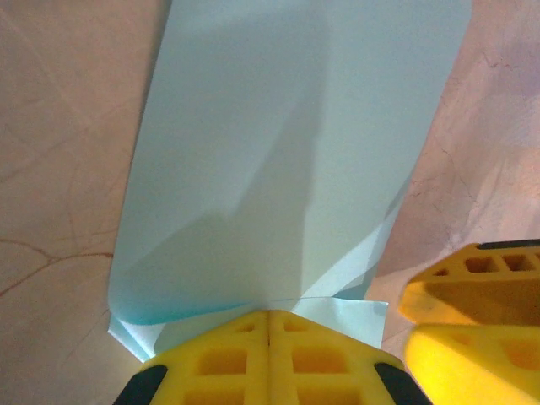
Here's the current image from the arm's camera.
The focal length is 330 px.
* **horizontal and vertical TCP correction for the paper at column 289, row 111 (metres; count right and down as positive):** [0.005, -0.057]
* **end effector approach offset of the paper at column 289, row 111 (metres):** 0.015
